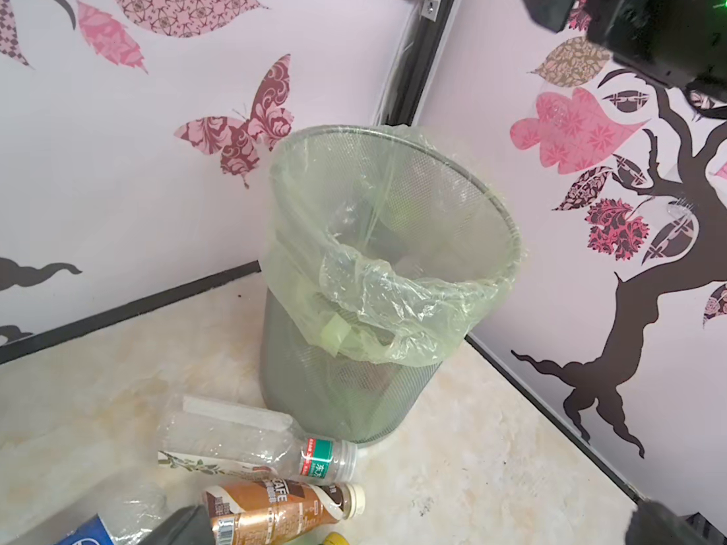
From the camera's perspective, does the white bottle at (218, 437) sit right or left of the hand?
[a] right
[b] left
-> b
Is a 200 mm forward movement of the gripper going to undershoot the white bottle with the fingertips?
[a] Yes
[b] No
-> a
